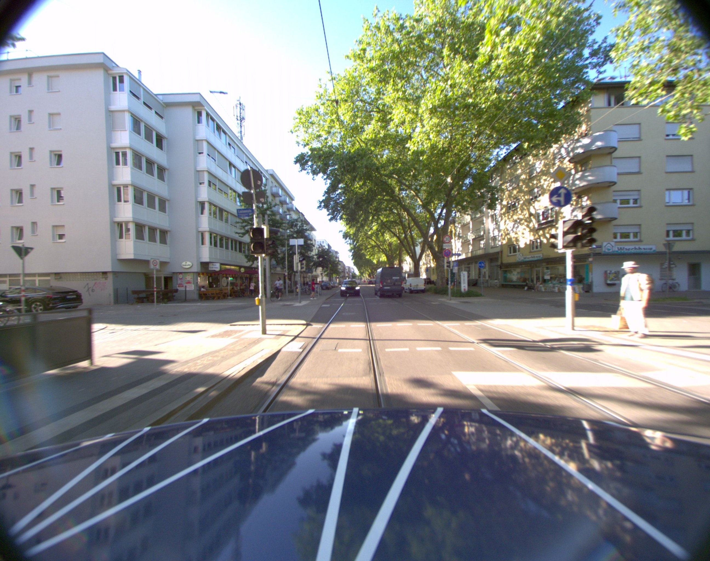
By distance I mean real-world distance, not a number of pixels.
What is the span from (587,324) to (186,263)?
26.1 m

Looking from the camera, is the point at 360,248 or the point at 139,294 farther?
the point at 360,248

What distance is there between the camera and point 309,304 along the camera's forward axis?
59.3 ft

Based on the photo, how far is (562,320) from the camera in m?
9.22

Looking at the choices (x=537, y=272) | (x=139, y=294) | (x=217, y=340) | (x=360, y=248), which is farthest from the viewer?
(x=360, y=248)

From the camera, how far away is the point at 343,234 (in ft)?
204

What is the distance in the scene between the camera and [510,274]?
30.7m

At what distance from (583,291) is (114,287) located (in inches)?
1423

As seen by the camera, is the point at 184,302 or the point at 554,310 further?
the point at 184,302

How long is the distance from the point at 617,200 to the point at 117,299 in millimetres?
39544

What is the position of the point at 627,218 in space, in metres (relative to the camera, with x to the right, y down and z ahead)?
(21.79, -5.23, 20.06)

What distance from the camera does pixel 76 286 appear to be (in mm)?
18183

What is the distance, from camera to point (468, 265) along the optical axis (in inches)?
1898

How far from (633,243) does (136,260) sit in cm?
3944

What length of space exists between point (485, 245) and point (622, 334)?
109ft

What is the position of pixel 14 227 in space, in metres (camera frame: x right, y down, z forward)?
(-24.62, -4.03, 17.93)

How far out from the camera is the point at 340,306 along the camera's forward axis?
16.1 metres

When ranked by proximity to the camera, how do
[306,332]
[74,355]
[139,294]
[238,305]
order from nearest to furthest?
1. [74,355]
2. [306,332]
3. [238,305]
4. [139,294]

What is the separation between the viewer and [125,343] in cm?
711

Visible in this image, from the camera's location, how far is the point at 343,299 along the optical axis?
22.4 m

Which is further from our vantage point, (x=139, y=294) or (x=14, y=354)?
(x=139, y=294)

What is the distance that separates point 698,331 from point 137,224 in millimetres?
28908

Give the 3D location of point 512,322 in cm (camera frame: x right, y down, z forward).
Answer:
(565, 143, 901)
